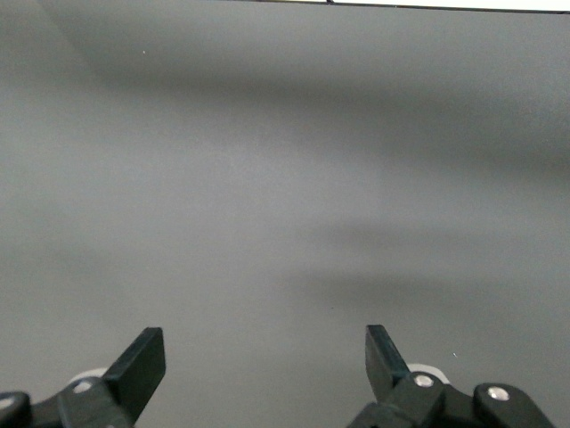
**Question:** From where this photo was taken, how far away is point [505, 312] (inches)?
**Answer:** about 19.1 inches

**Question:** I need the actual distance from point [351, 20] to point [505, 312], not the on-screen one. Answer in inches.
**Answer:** about 17.9 inches

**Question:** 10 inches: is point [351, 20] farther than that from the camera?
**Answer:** yes

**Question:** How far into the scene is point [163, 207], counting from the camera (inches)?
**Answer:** about 20.0 inches

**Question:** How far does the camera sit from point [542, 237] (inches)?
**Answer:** about 18.4 inches

